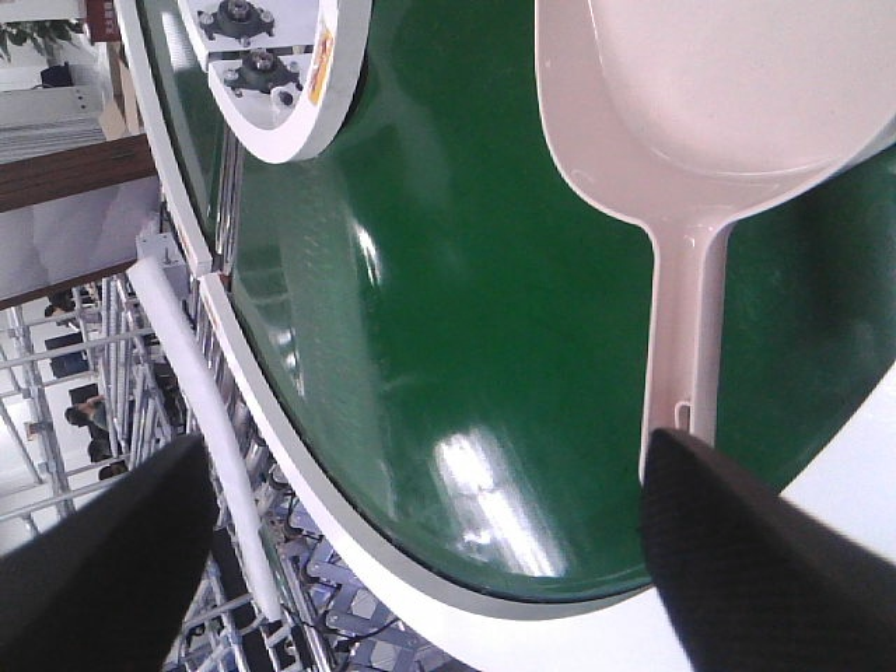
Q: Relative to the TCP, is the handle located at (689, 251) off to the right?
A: Yep.
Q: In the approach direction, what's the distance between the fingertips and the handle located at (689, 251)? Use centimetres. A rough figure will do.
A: 19 centimetres.
